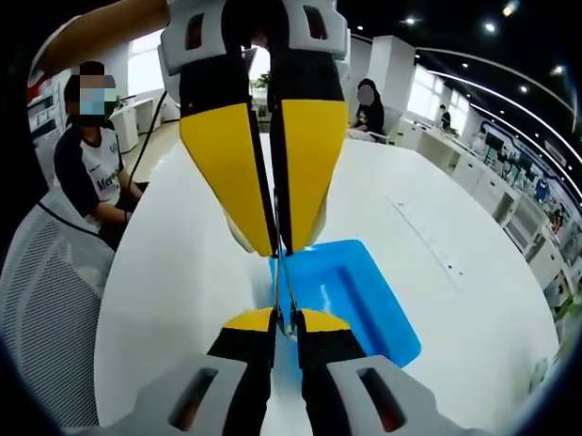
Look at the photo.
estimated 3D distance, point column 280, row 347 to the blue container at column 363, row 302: 4.6 in
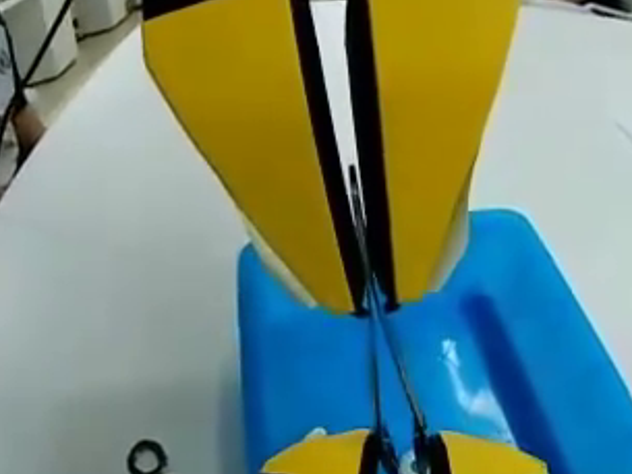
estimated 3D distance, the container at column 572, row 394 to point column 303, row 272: 5.1 in
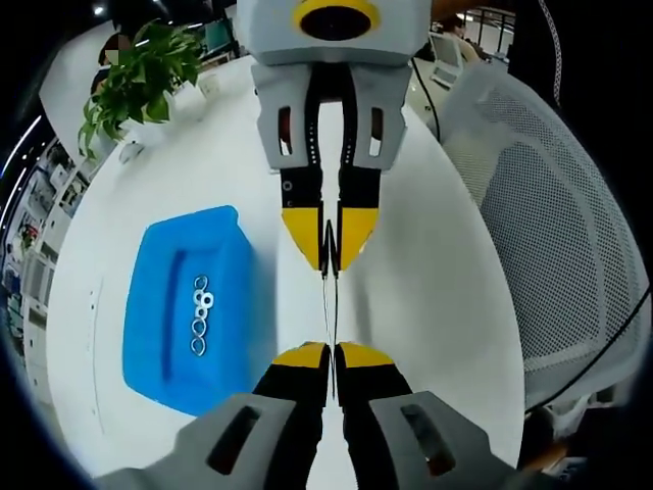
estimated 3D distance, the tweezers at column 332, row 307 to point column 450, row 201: 6.9 in
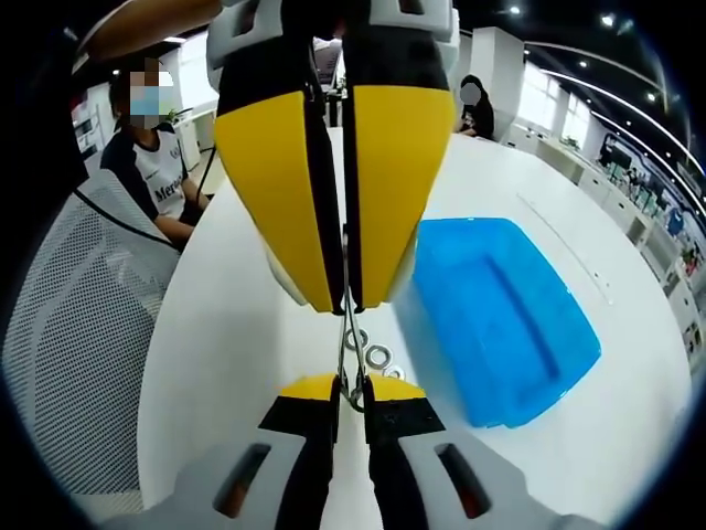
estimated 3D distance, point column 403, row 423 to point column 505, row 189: 19.1 in
